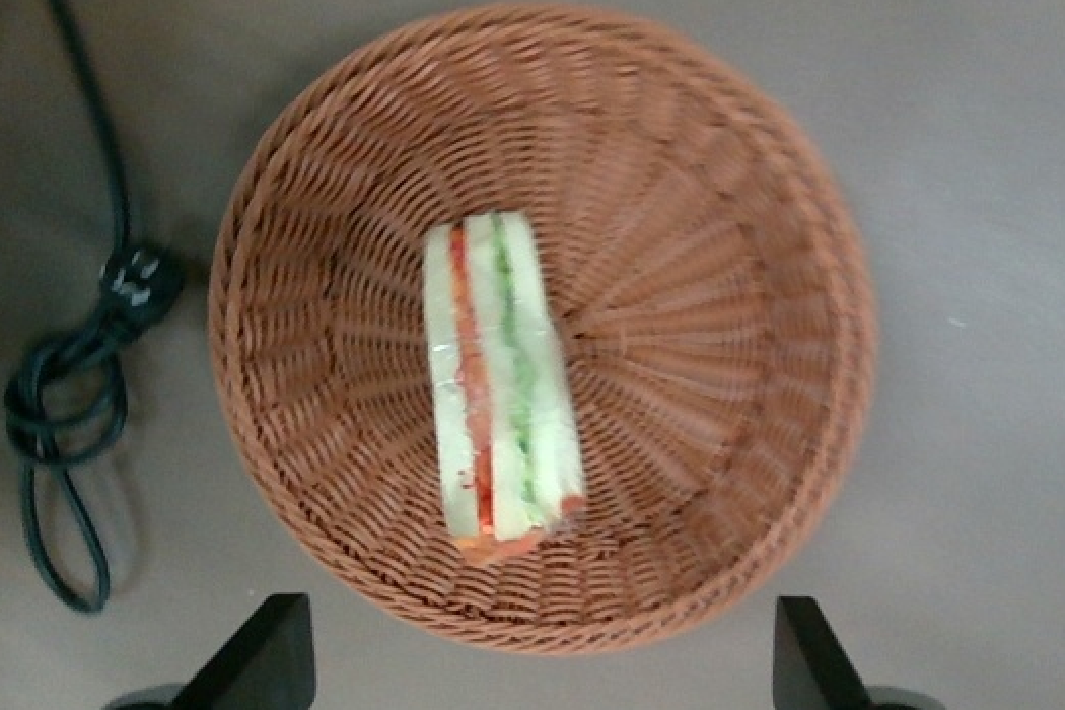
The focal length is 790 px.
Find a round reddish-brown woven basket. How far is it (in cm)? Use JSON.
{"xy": [765, 345], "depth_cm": 37.6}
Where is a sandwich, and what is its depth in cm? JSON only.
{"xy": [495, 384], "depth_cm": 31.4}
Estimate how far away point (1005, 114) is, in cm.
35.3
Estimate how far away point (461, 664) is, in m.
0.450
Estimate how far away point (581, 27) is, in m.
0.310
